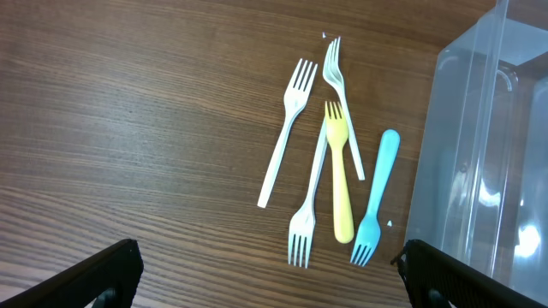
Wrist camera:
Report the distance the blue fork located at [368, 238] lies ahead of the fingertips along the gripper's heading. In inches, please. Estimated 6.2 in.
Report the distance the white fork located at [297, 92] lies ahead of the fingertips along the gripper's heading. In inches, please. Estimated 9.7 in.
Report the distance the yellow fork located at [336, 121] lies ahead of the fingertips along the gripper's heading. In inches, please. Estimated 9.0 in.
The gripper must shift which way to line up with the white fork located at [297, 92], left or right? For the white fork located at [297, 92], it's right.
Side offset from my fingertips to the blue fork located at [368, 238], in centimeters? Estimate: 10.2 cm right.
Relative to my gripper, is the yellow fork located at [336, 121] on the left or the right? The yellow fork located at [336, 121]? right.
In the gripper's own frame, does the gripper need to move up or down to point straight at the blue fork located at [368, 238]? In the gripper's own frame, pointing straight at the blue fork located at [368, 238] requires the gripper to move down.
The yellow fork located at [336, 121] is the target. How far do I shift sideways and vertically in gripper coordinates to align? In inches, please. It's 2.8 in right and 1.3 in down in the gripper's frame.
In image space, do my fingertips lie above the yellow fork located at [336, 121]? No.
